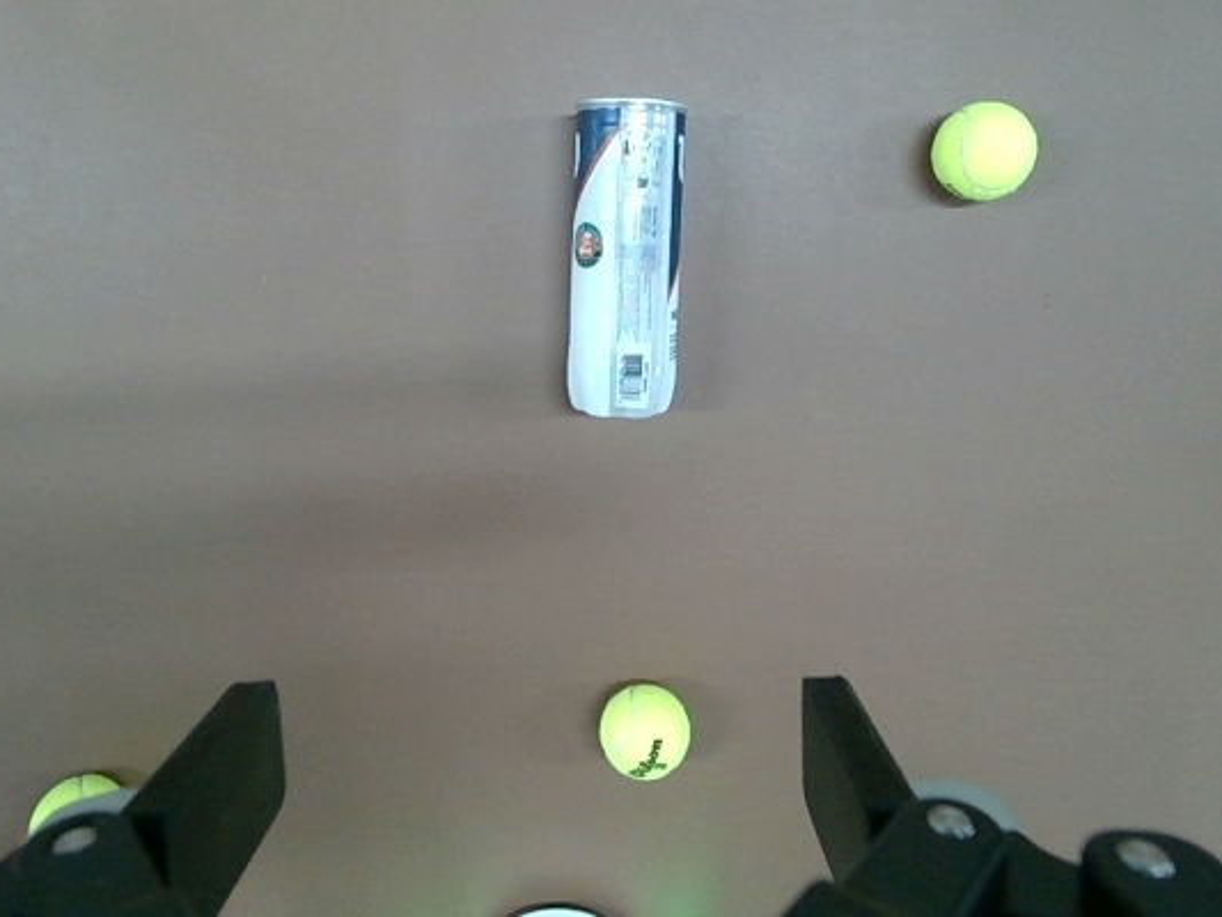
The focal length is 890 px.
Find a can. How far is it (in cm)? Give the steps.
Position in the image: (627, 257)
Endpoints: (619, 418), (631, 100)
Apparent size = sqrt((631 - 619)^2 + (418 - 100)^2) = 318 px
True size ≈ 21.1 cm
Depth = focal length * true size / apparent size = 890 * 21.1 / 318 = 59.1 cm
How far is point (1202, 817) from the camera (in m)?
0.72
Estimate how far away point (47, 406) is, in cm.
66.8
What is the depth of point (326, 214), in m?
0.65
